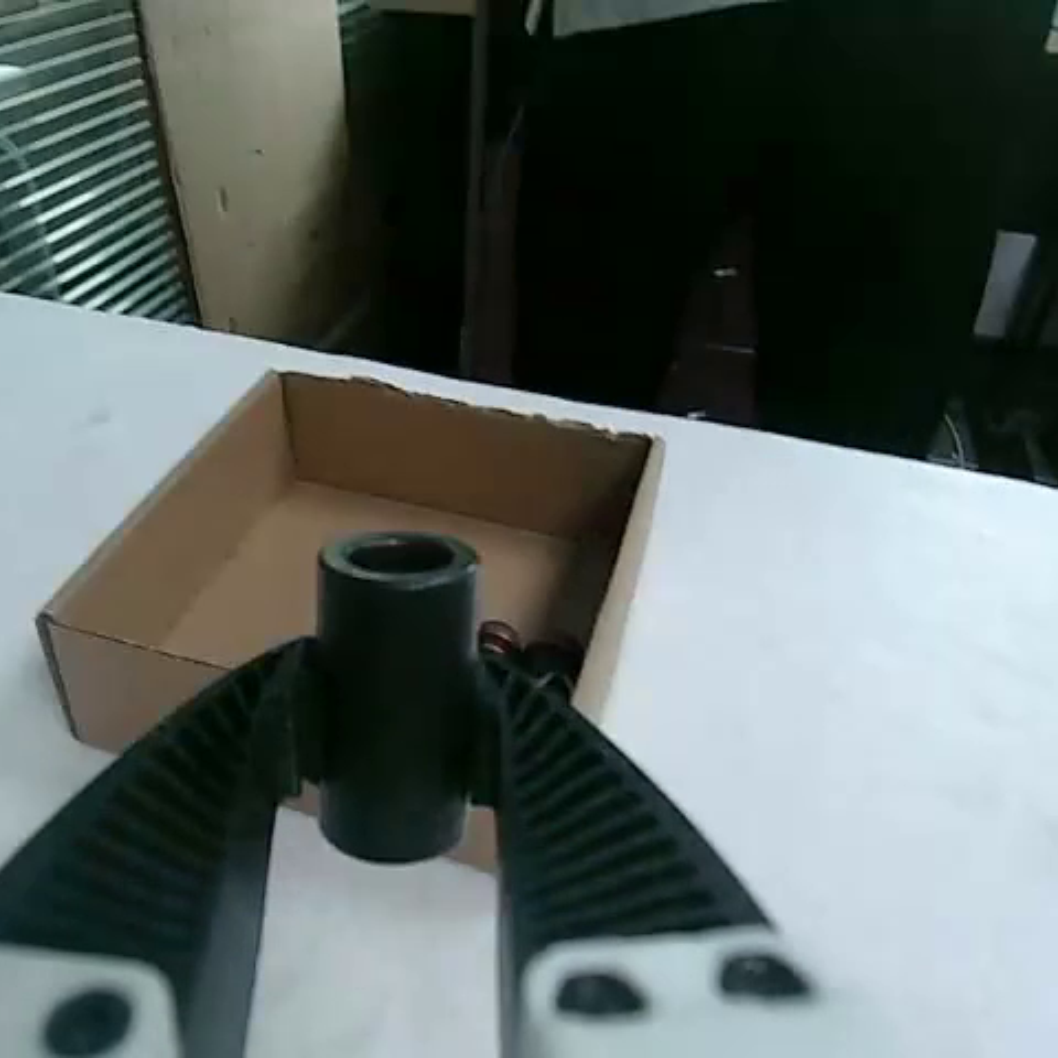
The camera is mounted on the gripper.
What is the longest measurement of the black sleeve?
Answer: About 4.5cm
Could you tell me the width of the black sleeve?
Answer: About 2.3cm
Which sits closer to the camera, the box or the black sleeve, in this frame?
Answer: The black sleeve
